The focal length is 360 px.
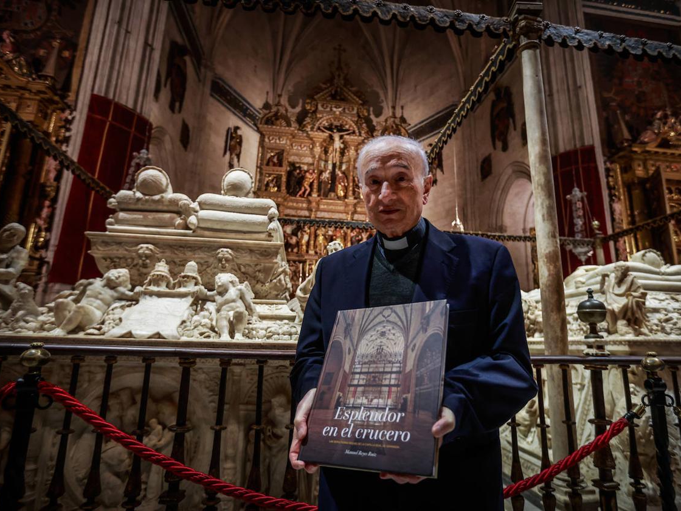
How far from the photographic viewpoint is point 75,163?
5121 mm

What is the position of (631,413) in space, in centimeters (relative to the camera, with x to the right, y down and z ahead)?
(132, 72, 162)

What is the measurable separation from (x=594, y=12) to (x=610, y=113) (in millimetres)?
3577

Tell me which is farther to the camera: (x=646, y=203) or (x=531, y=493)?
(x=646, y=203)

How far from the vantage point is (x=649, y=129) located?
32.5 ft

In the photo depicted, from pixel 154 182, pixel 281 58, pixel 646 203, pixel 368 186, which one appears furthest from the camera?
pixel 281 58

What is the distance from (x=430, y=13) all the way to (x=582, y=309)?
3011 mm

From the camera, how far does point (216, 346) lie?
2778 mm

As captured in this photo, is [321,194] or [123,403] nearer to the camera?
[123,403]

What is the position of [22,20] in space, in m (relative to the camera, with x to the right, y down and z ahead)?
(-6.93, -5.12, 7.70)

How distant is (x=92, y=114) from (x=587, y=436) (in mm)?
9797

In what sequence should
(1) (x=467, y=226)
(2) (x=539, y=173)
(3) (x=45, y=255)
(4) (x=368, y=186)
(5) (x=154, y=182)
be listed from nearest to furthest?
(4) (x=368, y=186), (2) (x=539, y=173), (5) (x=154, y=182), (3) (x=45, y=255), (1) (x=467, y=226)

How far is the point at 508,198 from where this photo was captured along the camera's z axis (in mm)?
12120

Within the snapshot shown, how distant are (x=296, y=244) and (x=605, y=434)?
11865 millimetres

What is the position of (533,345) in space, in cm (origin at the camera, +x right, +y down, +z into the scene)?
(242, 113, 449)

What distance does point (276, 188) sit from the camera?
14.7 metres

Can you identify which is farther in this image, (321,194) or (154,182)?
(321,194)

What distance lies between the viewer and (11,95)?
711 centimetres

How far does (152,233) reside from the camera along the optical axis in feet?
12.7

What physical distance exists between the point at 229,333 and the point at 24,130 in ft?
12.8

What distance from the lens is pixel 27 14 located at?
7.73 m

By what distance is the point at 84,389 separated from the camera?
267 centimetres

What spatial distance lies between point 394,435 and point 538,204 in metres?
3.17
